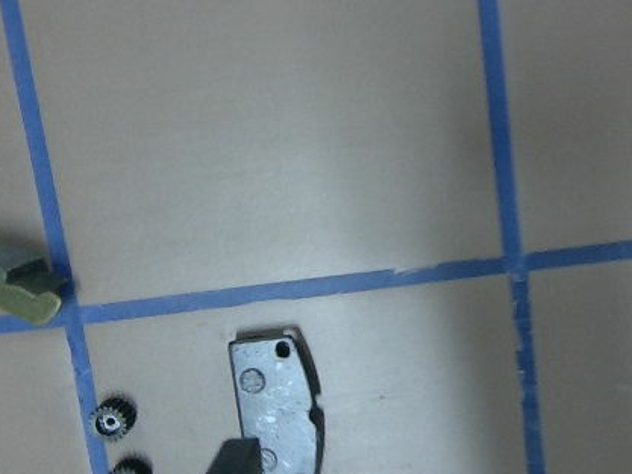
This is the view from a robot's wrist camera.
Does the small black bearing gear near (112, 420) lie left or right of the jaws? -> Left, no doubt.
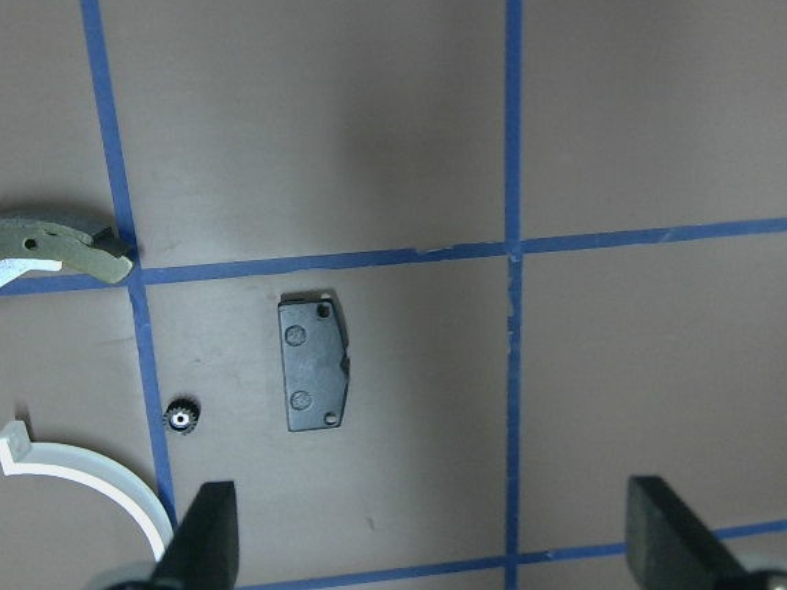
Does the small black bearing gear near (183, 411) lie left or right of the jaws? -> Left, no doubt.
